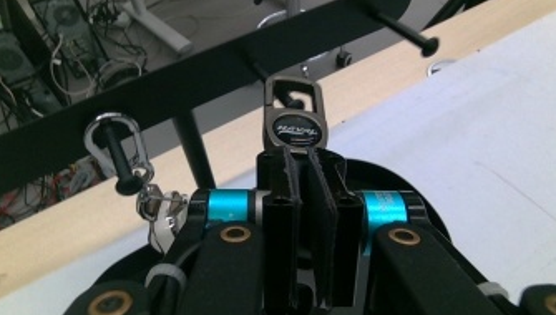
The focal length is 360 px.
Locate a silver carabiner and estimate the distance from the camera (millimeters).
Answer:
(117, 138), 131 millimeters

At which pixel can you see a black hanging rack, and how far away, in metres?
[185, 96], 0.154 metres

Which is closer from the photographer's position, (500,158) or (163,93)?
(163,93)

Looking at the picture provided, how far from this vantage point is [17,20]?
4.007 ft

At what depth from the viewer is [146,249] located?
269 mm

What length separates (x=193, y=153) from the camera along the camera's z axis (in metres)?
0.20

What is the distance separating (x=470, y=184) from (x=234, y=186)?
0.695ft

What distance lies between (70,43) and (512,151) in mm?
1521

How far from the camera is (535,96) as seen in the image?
1.270ft

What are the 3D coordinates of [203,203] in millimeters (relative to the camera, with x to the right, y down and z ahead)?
(-18, 11, 86)

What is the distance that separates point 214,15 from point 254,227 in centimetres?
181.5

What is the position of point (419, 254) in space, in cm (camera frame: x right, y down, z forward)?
(2.6, 1.8, 6.7)

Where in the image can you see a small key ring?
(158, 211)

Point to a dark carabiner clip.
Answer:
(292,120)

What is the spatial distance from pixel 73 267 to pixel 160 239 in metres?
0.16

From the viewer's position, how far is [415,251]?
6.8 centimetres

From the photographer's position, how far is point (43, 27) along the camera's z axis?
1.28 metres

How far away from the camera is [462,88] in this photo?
0.40 metres

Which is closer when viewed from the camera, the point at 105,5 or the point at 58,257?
the point at 58,257

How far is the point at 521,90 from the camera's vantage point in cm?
39.3

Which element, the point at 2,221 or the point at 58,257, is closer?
the point at 58,257
